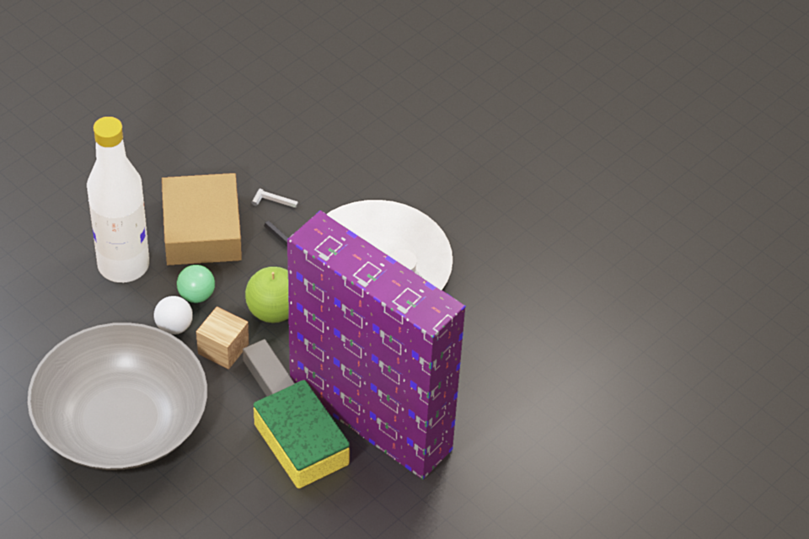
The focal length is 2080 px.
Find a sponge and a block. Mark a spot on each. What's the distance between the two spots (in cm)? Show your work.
Sponge: pixel (301, 434), depth ≈ 222.8 cm
Block: pixel (222, 338), depth ≈ 230.3 cm
Difference in the image plane ≈ 13.5 cm
Depth difference = 230.3 − 222.8 = 7.5 cm
Total distance = √(difference in the image plane² + depth difference²) = √(13.5² + 7.5²) = 15.4 cm
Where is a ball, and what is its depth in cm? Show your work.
Location: (195, 284)
Opposite edges: (182, 297), (208, 270)
Apparent size = √((208 − 182)² + (297 − 270)²) = 37 px
Actual size ≈ 4.2 cm
Distance from the camera = focal length × actual size / apparent size = 2080 × 4.2 / 37 = 236.1 cm
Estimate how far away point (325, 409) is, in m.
2.250
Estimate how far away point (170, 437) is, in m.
2.251
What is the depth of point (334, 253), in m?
2.106
